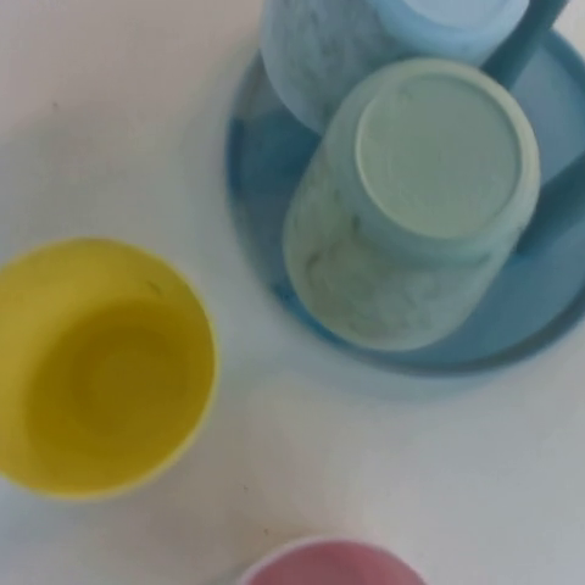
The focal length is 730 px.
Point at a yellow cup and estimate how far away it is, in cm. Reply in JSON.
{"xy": [102, 341], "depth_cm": 30.5}
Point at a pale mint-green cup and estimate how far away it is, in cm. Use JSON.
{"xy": [413, 204], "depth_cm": 20.3}
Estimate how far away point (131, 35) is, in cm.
34.6
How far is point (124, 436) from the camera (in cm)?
29.8
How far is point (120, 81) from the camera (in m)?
0.340
